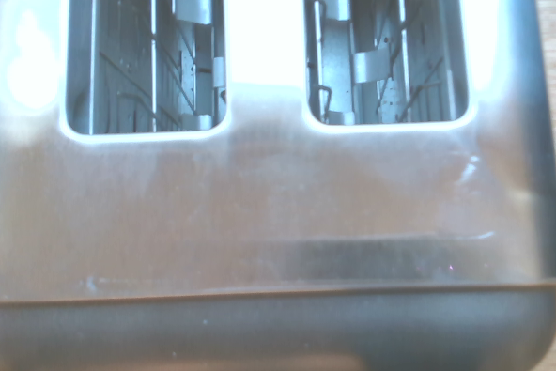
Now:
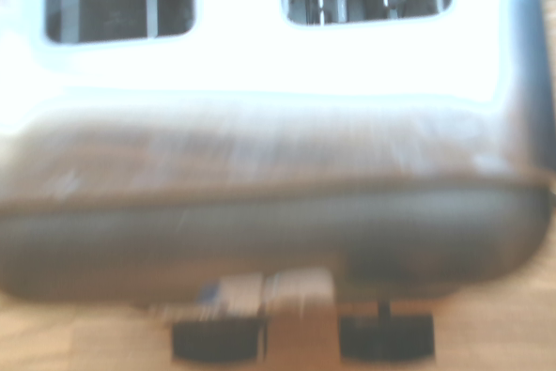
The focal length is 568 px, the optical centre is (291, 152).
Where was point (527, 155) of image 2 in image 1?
[539, 264]
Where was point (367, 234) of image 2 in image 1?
[386, 334]
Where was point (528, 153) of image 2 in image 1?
[540, 263]
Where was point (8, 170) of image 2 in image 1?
[30, 265]
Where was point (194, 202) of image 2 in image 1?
[219, 302]
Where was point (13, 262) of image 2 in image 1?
[32, 352]
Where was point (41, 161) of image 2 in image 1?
[64, 257]
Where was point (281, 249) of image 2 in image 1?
[301, 346]
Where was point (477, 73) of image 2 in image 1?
[496, 185]
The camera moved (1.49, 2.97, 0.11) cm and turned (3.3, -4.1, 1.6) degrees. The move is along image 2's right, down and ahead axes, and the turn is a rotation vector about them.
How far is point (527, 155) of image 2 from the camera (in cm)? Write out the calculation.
Match in image 1: (539, 264)
Lens distortion: small
Corrected for the turn = (539, 264) rotated by (-3.3, 4.1, -1.6) degrees = (596, 295)
Shift in y = 295 - 155 = 140 px
Pixels from centre = 295 - 152 = 143 px
Depth = (focal length * move down - pixels from centre * move ahead) / shift = (568 * 2.97 - 143 * 0.11) / 140 = (1686.96 - 15.73) / 140 = 1671.23 / 140 = 11.9 cm
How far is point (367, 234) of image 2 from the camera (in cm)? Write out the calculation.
Match in image 1: (386, 334)
Lens distortion: small
Corrected for the turn = (386, 334) rotated by (-3.3, 4.1, -1.6) degrees = (437, 370)
Shift in y = 370 - 234 = 136 px
Pixels from centre = 370 - 152 = 218 px
Depth = (focal length * move down - pixels from centre * move ahead) / shift = (568 * 2.97 - 218 * 0.11) / 136 = (1686.96 - 23.98) / 136 = 1662.98 / 136 = 12.2 cm
